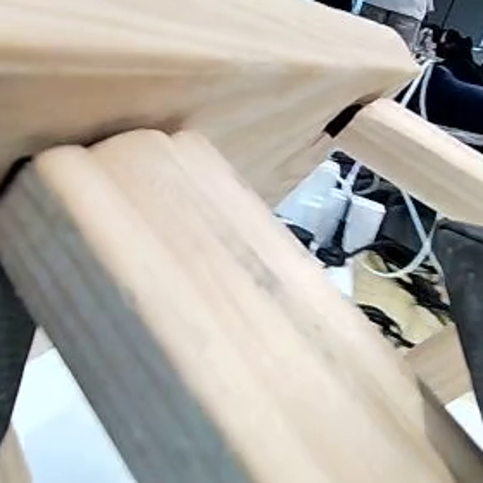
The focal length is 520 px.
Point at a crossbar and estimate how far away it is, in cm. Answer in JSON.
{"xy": [213, 333], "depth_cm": 6.2}
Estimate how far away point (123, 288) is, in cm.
6.1
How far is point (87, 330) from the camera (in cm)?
6.3
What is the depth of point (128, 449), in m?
0.060
